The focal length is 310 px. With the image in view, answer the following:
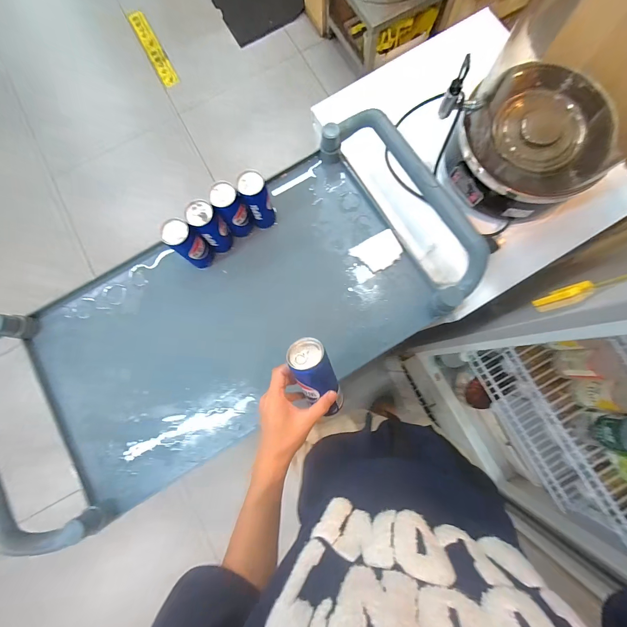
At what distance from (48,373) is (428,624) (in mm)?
798

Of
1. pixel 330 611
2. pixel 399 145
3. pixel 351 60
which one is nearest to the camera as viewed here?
pixel 330 611

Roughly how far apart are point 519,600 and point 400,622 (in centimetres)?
10.2

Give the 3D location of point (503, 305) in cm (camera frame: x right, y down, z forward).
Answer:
(69.3, -2.8, 111.7)

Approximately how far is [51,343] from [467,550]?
83.1cm

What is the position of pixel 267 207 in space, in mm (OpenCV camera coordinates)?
(-98, -228, 656)

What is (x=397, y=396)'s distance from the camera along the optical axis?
1420mm

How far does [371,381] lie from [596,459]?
2.890 feet

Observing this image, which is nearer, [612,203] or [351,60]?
[612,203]

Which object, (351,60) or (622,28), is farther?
(351,60)

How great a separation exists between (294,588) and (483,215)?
73.3cm

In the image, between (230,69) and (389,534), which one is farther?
(230,69)

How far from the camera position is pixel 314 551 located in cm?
28.8

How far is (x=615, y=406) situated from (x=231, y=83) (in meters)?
2.156

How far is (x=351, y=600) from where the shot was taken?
23.3 centimetres

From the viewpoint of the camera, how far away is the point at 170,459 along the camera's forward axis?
2.079 ft

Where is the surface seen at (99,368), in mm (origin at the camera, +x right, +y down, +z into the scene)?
(-474, 122, 679)

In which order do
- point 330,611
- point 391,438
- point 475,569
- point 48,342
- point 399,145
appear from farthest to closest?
point 48,342 → point 399,145 → point 391,438 → point 475,569 → point 330,611

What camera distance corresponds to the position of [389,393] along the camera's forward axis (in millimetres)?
1434

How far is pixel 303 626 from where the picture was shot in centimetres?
22.6

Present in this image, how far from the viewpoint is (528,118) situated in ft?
1.964

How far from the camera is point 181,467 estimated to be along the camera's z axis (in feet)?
2.056

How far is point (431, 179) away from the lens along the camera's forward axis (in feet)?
1.920
